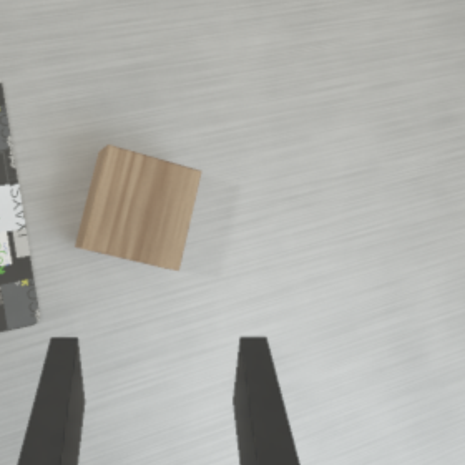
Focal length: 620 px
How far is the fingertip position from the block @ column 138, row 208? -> approx 6.9 cm
